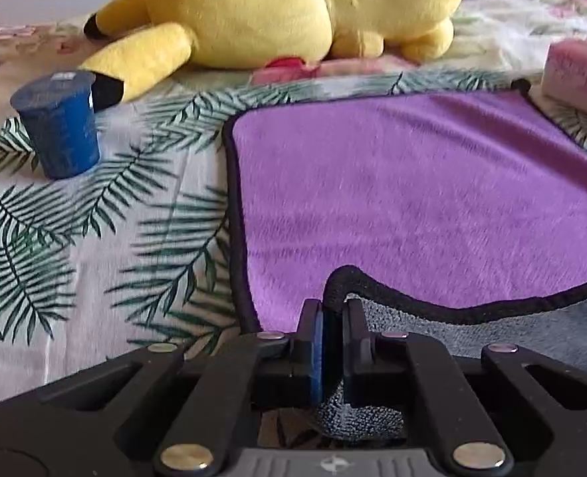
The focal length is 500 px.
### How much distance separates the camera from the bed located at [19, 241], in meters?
about 0.293 m

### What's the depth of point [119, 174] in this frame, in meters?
about 0.348 m

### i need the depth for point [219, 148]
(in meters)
about 0.369 m

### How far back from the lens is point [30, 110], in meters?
about 0.304 m

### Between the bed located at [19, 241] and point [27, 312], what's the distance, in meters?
about 0.068 m

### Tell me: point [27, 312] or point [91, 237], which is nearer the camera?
point [27, 312]

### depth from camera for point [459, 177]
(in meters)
about 0.318 m

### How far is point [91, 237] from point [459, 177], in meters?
about 0.243 m

